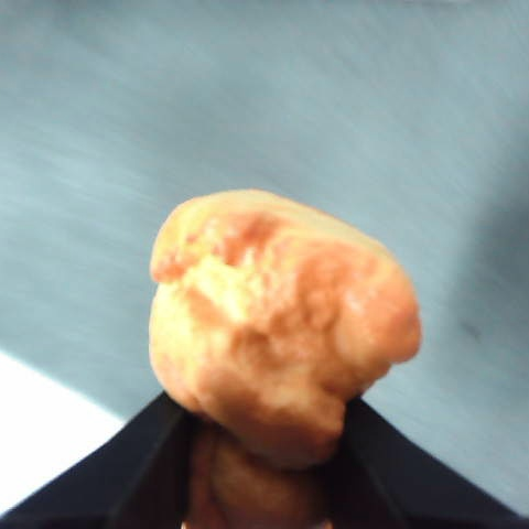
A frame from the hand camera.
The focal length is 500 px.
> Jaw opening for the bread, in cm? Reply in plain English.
Around 4.6 centimeters across.
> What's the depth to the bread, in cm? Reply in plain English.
The camera is 8.0 centimeters from the bread.
